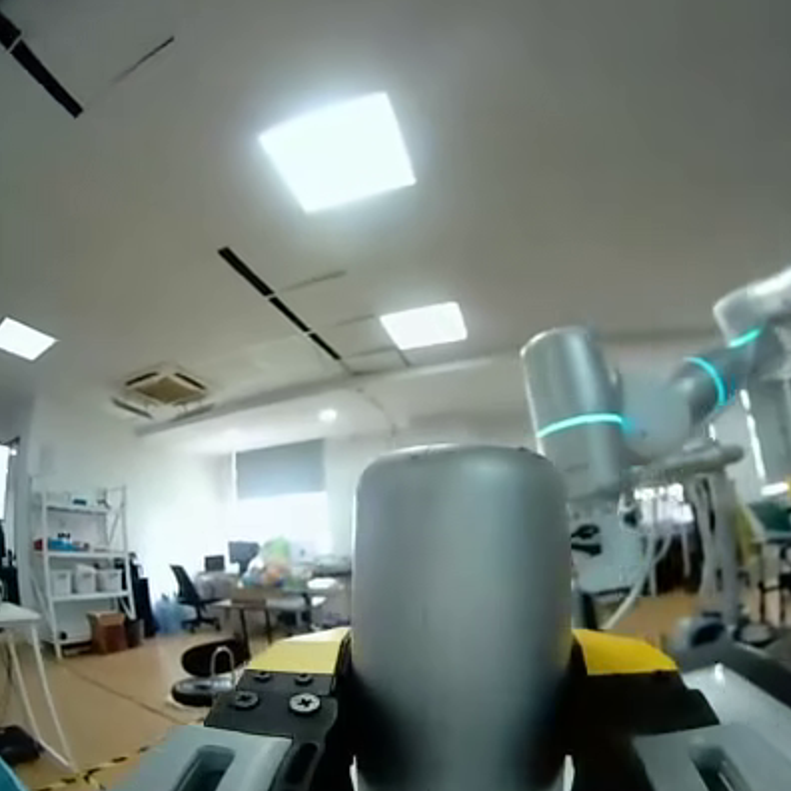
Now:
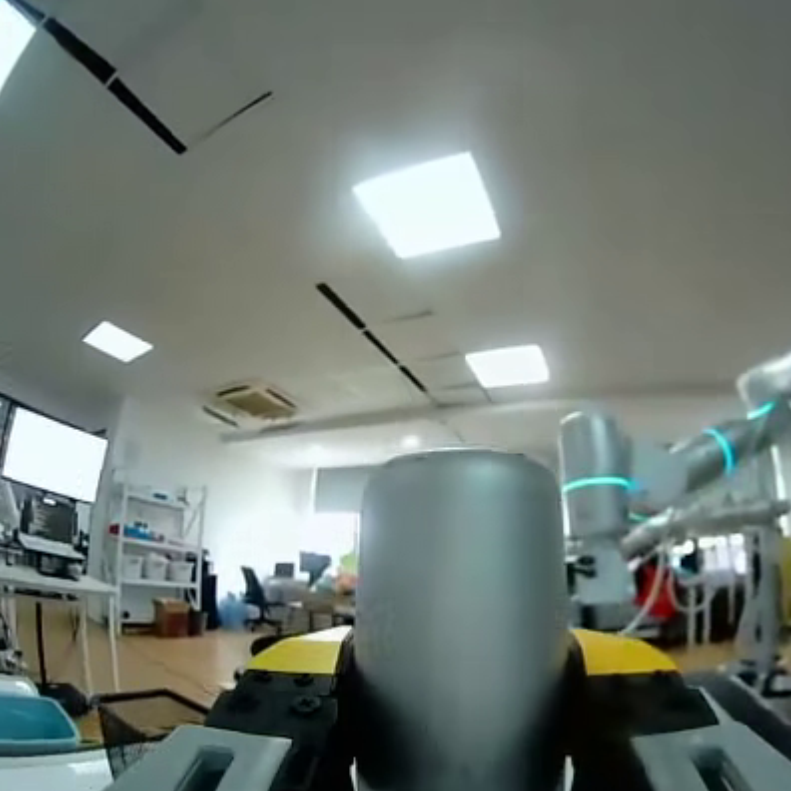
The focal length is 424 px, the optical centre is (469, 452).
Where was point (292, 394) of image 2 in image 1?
[202, 375]
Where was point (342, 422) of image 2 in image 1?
[256, 401]
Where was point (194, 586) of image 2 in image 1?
[126, 593]
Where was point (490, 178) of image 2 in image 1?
[407, 121]
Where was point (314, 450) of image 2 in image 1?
[230, 433]
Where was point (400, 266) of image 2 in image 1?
[309, 224]
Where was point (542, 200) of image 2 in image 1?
[463, 143]
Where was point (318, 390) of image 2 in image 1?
[228, 368]
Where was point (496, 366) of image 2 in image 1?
[412, 327]
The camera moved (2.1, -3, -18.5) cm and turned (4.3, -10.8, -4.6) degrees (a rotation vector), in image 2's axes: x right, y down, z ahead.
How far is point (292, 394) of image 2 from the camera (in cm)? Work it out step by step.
In image 1: (202, 375)
Lens distortion: too large to triangulate
Depth ≈ 402.8 cm
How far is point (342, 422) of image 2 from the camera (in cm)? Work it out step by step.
In image 1: (256, 401)
Lens distortion: too large to triangulate
Depth ≈ 462.6 cm
